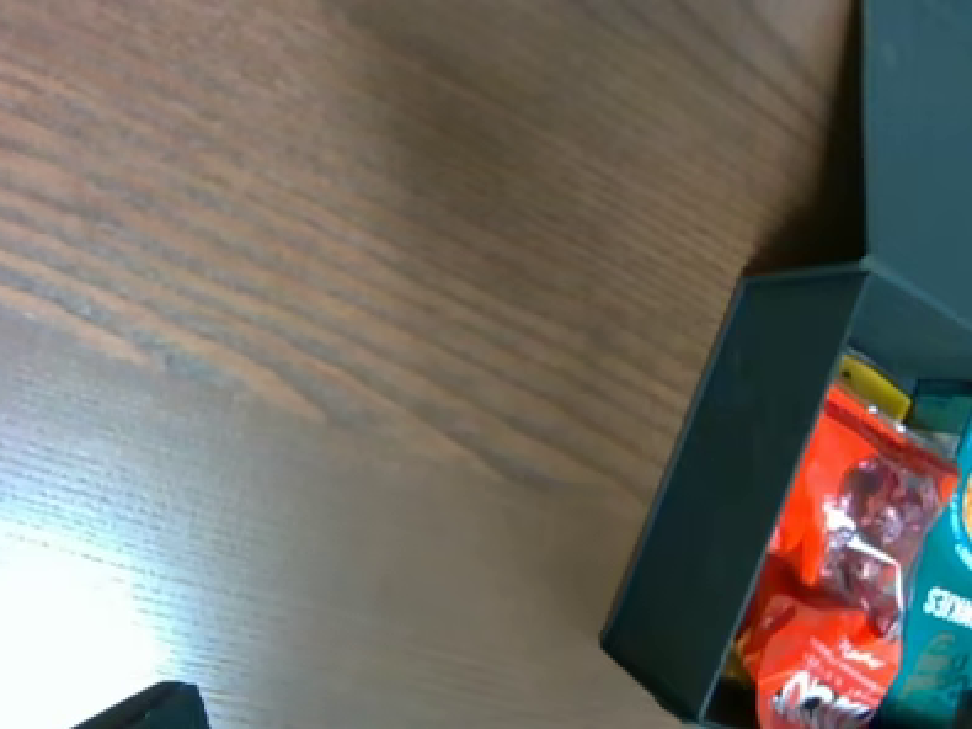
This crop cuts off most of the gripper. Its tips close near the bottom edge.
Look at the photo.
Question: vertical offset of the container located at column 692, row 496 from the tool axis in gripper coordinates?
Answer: Down 0.100 meters.

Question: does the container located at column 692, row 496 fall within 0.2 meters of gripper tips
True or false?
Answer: False.

